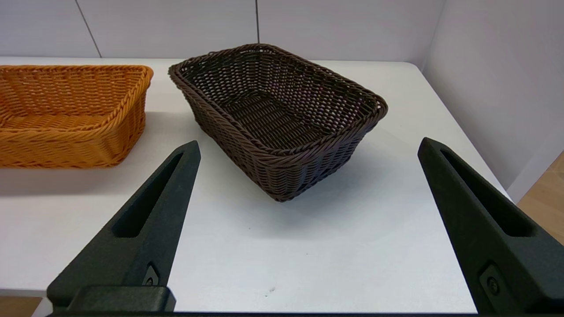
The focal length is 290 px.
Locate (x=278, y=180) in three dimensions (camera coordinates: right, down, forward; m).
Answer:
(-0.004, 0.021, 0.297)

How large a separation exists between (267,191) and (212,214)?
69 mm

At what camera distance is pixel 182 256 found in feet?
0.94

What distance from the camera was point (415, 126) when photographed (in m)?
0.45

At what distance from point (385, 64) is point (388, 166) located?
0.35 m

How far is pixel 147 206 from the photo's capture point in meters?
0.09

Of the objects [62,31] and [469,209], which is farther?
[62,31]

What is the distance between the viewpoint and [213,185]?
0.36 m

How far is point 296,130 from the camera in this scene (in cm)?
43.9

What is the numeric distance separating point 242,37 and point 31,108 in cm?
41.9

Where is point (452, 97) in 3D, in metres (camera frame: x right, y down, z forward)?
(0.325, -0.119, 0.540)

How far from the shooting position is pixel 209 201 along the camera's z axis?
0.34m

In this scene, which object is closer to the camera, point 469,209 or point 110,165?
point 469,209

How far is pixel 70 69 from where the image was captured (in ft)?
1.49

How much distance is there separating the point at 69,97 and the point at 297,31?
0.45 m

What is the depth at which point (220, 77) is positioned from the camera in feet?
1.51

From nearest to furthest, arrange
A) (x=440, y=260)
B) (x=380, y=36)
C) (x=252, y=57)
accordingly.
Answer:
(x=440, y=260) < (x=252, y=57) < (x=380, y=36)

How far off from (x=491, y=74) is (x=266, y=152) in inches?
15.47

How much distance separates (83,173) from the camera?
1.255ft

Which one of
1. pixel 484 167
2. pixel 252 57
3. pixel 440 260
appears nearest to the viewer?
pixel 440 260

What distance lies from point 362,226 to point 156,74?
541mm

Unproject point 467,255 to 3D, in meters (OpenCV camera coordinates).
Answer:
(0.059, 0.030, 0.090)

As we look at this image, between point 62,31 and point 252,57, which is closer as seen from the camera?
point 252,57
